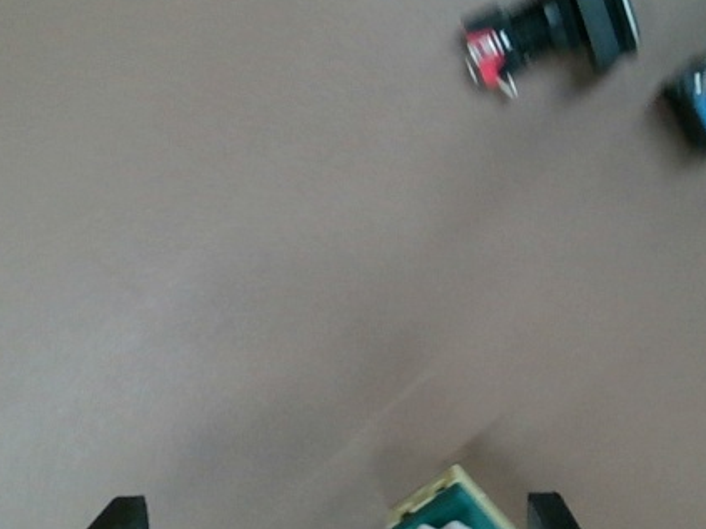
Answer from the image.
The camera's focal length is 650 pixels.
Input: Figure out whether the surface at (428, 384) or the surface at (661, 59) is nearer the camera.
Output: The surface at (661, 59).
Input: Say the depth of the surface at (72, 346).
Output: About 32.3 cm.
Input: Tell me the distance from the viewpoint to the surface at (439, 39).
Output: About 27.5 cm.
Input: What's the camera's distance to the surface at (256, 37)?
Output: About 28.4 cm.
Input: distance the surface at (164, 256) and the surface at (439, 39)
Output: About 16.0 cm.
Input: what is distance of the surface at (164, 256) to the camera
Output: About 30.9 cm.
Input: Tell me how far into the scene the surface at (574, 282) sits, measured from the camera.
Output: About 29.1 cm.
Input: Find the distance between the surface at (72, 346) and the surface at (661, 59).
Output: About 30.2 cm.
